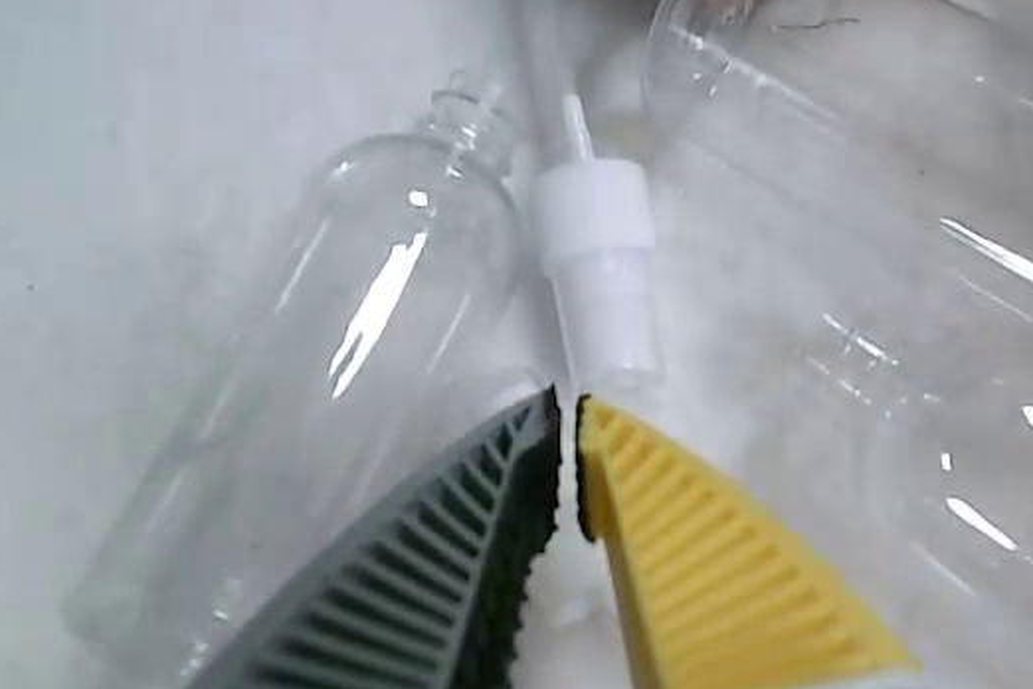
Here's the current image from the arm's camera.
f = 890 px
real length of the bottle seen at x=396, y=268? Give it in centimetres. 14.3 centimeters
What's the camera's distance to the bottle seen at x=396, y=268? Give it in centimetres. 20.6 centimeters
